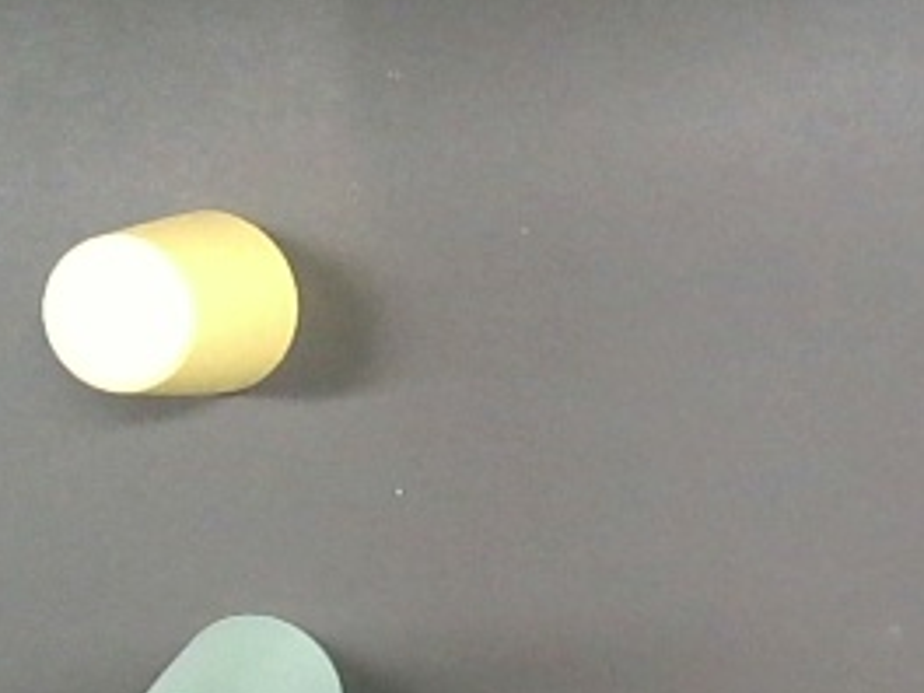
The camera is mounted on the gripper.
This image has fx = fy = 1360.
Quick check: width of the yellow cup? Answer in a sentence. The yellow cup is roughly 6.7cm across.
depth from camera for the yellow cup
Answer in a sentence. Looking through the camera, the yellow cup is about 48.0cm away.
